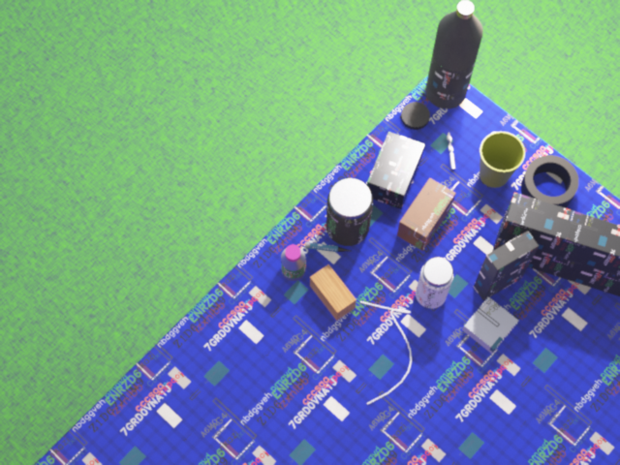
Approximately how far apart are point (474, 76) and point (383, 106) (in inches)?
11.02

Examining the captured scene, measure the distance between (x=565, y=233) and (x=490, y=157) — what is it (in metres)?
0.300

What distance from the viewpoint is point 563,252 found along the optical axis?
6.791 ft

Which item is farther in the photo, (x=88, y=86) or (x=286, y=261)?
(x=88, y=86)

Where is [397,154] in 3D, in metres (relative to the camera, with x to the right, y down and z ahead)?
(0.175, -0.156, 2.203)

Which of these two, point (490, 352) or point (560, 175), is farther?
point (560, 175)

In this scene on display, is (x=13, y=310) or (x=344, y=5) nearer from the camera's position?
(x=13, y=310)

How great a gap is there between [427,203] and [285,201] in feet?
2.922

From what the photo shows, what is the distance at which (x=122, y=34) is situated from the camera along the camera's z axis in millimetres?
3198

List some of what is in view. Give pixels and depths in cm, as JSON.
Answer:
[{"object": "block", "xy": [332, 292], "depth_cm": 211.4}]

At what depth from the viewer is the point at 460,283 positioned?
2.175 metres

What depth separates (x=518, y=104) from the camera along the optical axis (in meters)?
3.115

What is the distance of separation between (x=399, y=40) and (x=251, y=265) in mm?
1242

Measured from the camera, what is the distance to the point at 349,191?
6.850 feet

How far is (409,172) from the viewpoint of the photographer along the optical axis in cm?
218.8

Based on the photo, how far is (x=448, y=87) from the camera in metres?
2.239

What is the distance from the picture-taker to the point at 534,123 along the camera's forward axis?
3092 mm

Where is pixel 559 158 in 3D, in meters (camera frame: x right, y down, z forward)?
(0.503, -0.149, 2.225)
